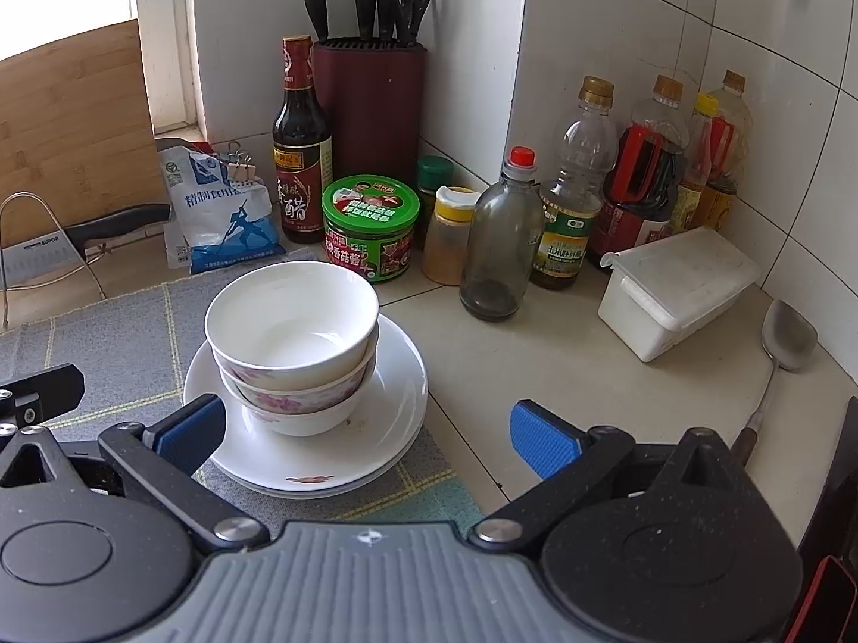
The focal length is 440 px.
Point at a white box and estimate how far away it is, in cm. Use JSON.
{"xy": [677, 289], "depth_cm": 35.5}
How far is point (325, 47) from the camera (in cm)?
42.5
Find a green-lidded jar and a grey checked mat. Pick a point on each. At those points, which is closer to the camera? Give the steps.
Green-lidded jar: pixel (371, 227), depth ≈ 41.4 cm
Grey checked mat: pixel (105, 361), depth ≈ 36.6 cm
Depths: 36.6 < 41.4
Closer: grey checked mat
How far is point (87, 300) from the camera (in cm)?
42.9
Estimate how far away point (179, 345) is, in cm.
38.7
